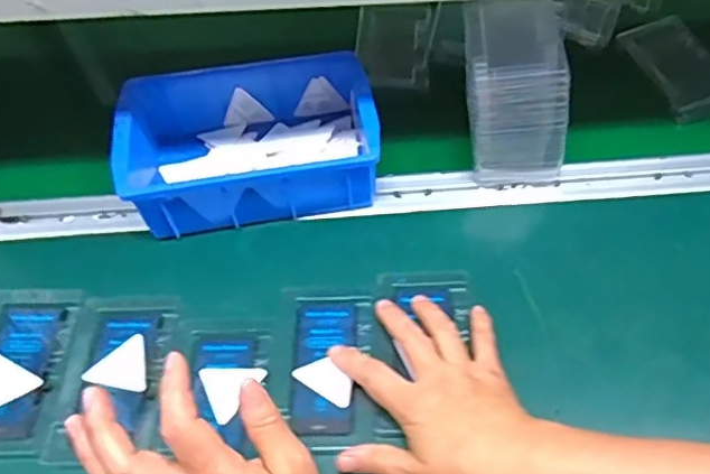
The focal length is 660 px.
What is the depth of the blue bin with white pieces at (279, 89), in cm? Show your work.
Endpoints: (109, 164), (379, 128)
Real size ≈ 23.0 cm
Size in pixels = √((379 - 109)² + (164 - 128)²) = 272 px
Depth = focal length × real size / size in pixels = 660 × 23.0 / 272 = 55.8 cm
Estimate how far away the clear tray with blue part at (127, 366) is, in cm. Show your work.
Endpoints: (155, 310), (128, 434)
Real size ≈ 9.2 cm
Size in pixels = √((155 - 128)² + (434 - 310)²) = 127 px
Depth = focal length × real size / size in pixels = 660 × 9.2 / 127 = 47.8 cm
